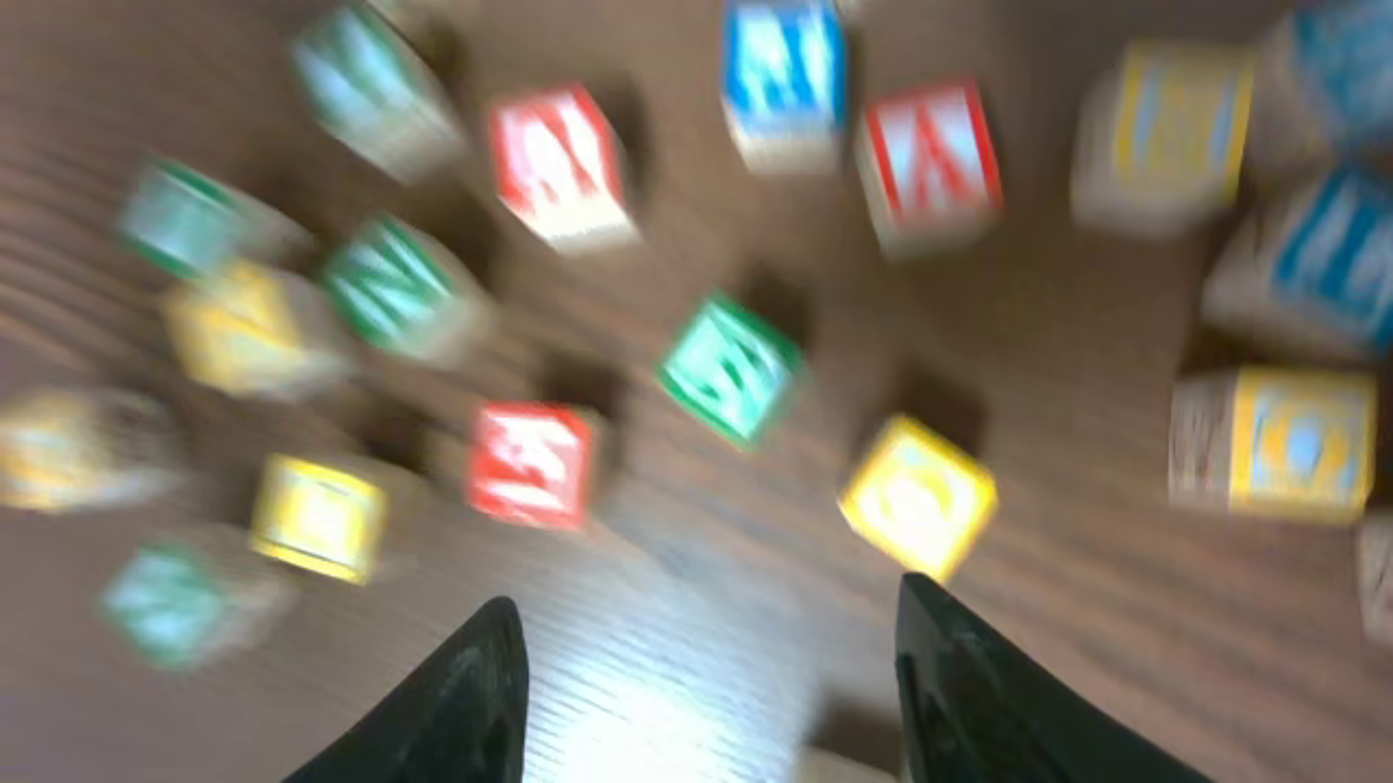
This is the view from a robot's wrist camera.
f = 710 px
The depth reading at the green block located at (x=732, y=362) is 18.9 cm.
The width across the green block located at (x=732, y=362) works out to 3.1 cm.
